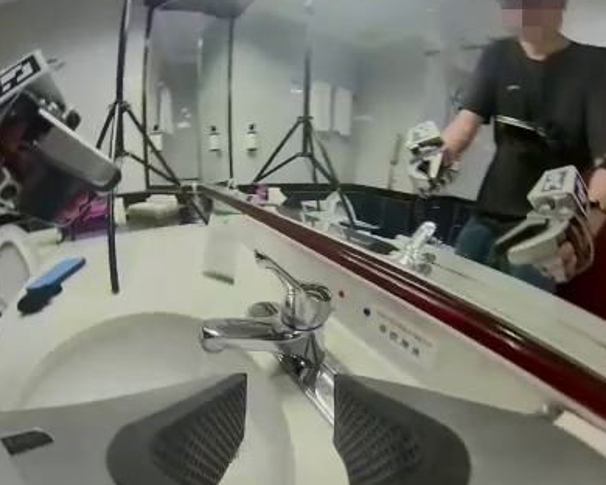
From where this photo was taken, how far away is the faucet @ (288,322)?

0.8 feet

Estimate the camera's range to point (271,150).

5.1 feet

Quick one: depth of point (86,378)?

0.8 feet

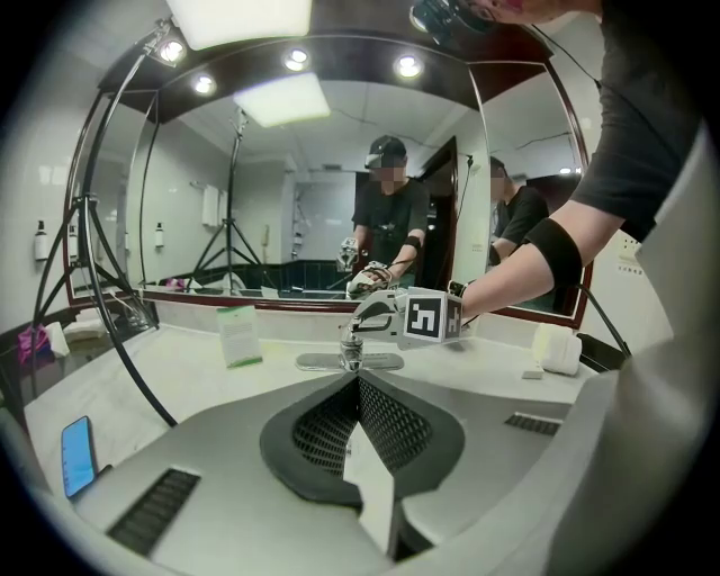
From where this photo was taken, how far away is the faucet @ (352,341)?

1.2 feet

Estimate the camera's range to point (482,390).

1.0 feet

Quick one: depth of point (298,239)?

7.5 feet

